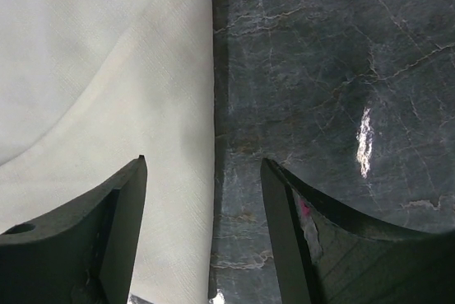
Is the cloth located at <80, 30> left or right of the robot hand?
Left, as far as I can tell.

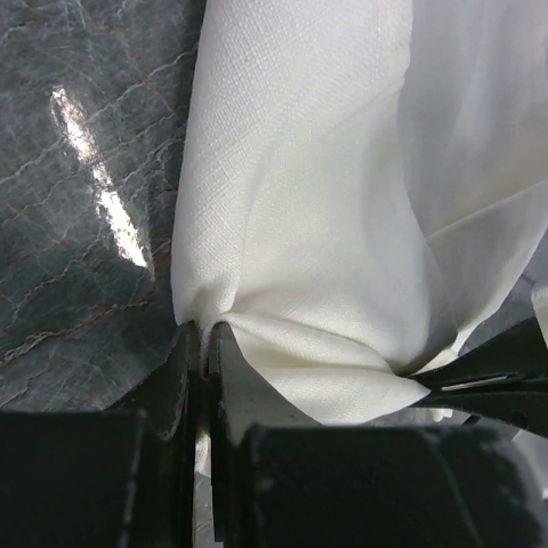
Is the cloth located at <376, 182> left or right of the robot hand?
Right, as far as I can tell.

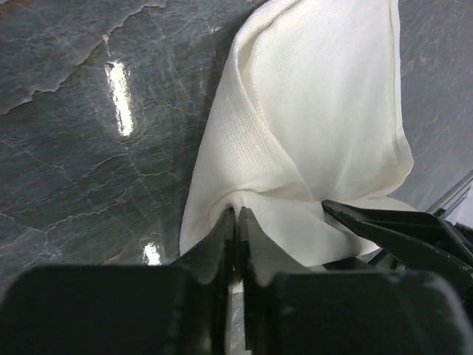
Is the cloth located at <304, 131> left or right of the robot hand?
Right, as far as I can tell.

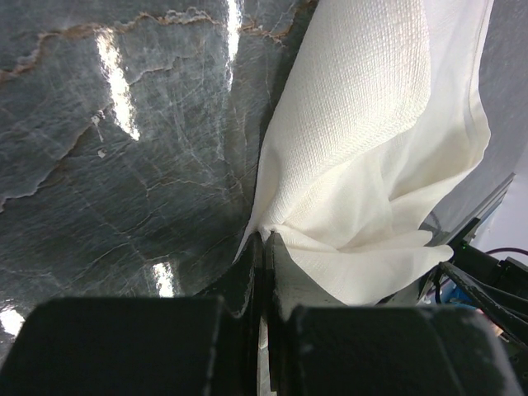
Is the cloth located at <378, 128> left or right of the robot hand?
Right, as far as I can tell.

